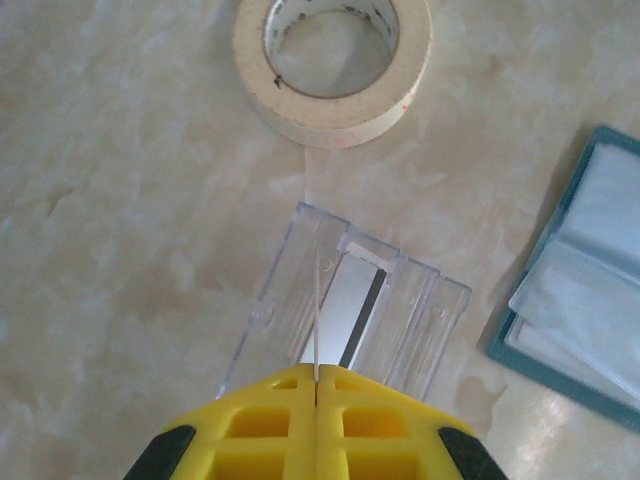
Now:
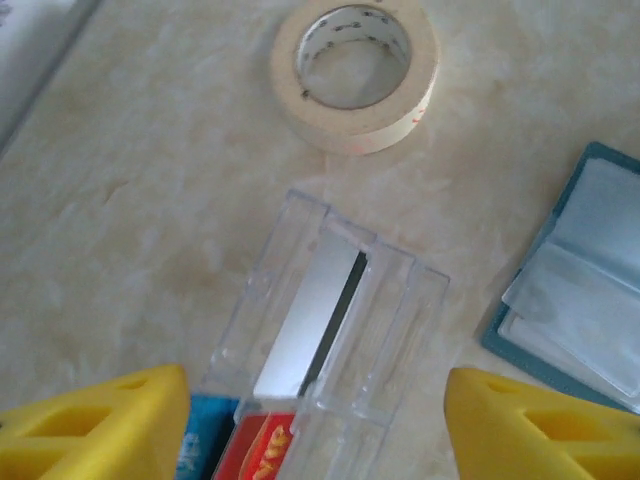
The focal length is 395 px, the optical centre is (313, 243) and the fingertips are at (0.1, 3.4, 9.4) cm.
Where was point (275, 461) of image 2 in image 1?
out of view
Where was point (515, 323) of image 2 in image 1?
[523, 330]
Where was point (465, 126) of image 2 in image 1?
[460, 111]
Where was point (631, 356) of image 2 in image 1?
[637, 355]
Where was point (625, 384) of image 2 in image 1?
[635, 387]
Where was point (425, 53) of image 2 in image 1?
[416, 28]
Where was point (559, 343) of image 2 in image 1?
[568, 349]
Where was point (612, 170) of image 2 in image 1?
[620, 156]
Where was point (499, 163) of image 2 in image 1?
[499, 152]
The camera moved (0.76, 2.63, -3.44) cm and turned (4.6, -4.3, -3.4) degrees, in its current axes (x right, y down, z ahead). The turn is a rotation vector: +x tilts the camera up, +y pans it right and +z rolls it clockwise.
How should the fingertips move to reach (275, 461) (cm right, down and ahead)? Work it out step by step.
Match in image 1: out of view, so can't triangulate
Depth ≈ 20.7 cm
Right of the camera ≈ -2.0 cm
Down from the camera ≈ 11.6 cm
Offset = (right, down, depth) - fingertips = (-2.0, 11.6, 20.7) - (0.1, 3.4, 9.4) = (-2.1, 8.2, 11.3) cm
Would the fingertips close on that exact spot? no
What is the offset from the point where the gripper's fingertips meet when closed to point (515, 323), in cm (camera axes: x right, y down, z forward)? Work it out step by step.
Match in image 1: (523, 330)
Lens distortion: small
With the camera's turn undone = (523, 330) rotated by (-4.6, 4.3, 3.4) degrees = (561, 383)
Parallax in y = 383 - 323 = 60 px
Pixels from centre = 383 - 243 = 140 px
Depth = (focal length * move down - pixels from centre * move ahead) / parallax = (395 * 2.63 - 140 * (-3.44)) / 60 = (1038.85 - (-481.6)) / 60 = 1520.45 / 60 = 25.3 cm
Right of the camera ≈ 13.1 cm
Down from the camera ≈ 5.2 cm
Offset = (right, down, depth) - fingertips = (13.1, 5.2, 25.3) - (0.1, 3.4, 9.4) = (13.0, 1.8, 15.9) cm
Would the fingertips close on that exact spot? no
